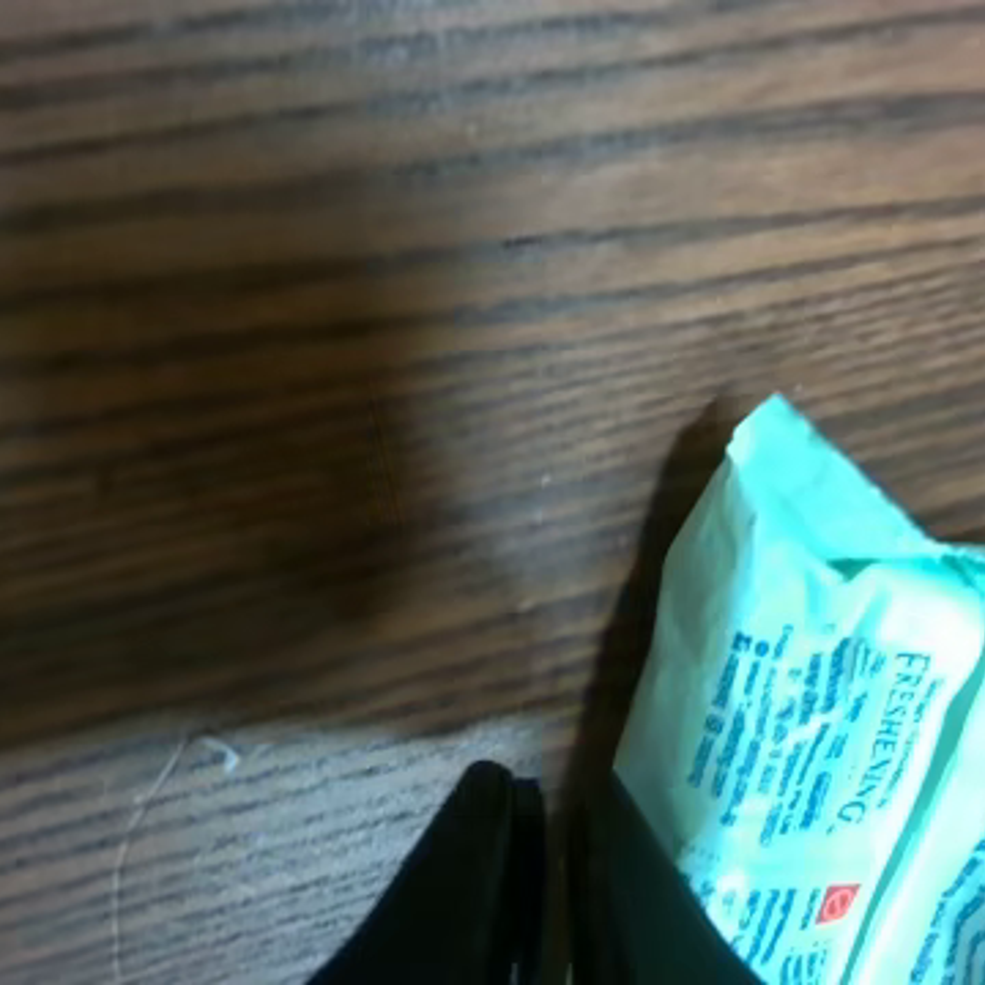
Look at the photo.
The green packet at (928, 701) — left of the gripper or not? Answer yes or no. No
